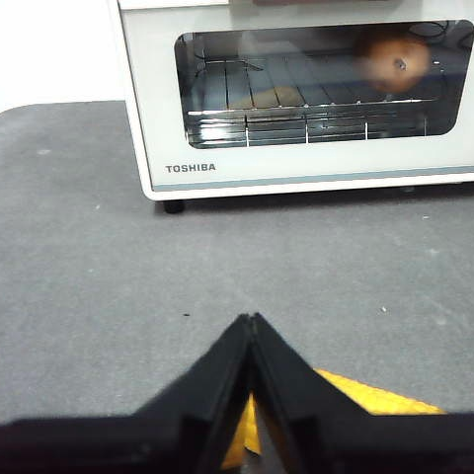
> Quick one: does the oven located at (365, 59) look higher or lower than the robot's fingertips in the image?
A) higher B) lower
A) higher
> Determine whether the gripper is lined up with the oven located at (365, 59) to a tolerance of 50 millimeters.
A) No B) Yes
A) No
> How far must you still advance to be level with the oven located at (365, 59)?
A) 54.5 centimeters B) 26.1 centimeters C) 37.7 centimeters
B) 26.1 centimeters
